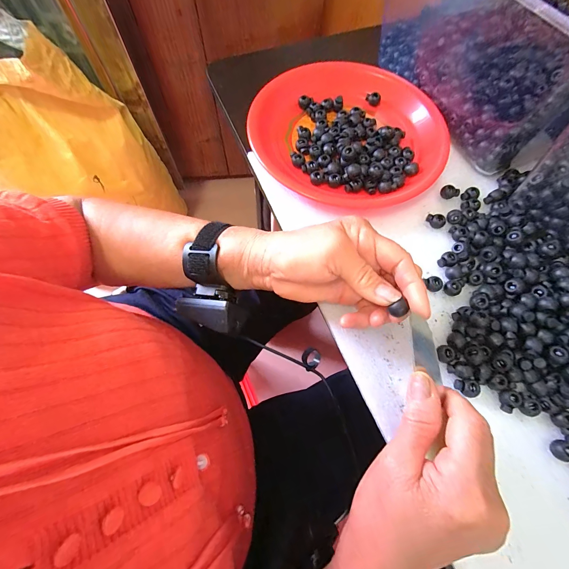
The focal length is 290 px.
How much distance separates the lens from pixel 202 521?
8.04 inches

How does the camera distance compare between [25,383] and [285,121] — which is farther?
[285,121]

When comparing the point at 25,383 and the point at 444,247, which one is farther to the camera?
the point at 444,247

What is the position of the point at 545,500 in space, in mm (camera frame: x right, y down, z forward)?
(204, 169, 229)

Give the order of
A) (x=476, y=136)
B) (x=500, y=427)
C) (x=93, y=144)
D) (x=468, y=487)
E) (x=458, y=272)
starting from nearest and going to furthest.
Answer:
(x=468, y=487), (x=500, y=427), (x=458, y=272), (x=476, y=136), (x=93, y=144)

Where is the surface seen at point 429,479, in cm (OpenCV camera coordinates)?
(8.5, 11.4, 17.2)

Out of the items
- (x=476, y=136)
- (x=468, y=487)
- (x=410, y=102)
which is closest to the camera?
(x=468, y=487)

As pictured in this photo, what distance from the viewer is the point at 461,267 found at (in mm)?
289

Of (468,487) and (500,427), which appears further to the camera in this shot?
(500,427)

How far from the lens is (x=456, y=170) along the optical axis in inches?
13.79

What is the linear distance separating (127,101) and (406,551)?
3.460 ft

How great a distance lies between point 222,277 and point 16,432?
168mm

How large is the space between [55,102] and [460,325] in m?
0.951

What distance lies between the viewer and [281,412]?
44.4 cm

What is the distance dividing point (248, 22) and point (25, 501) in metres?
1.297

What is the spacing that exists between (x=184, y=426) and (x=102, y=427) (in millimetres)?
58

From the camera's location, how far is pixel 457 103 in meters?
0.339

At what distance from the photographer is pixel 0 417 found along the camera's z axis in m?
0.151

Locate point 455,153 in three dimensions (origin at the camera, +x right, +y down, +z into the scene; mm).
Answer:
(211, -161, 358)

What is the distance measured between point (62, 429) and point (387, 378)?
0.775 feet

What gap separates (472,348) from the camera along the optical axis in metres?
0.254

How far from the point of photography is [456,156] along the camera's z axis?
358 mm

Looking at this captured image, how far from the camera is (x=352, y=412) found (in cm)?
41.2
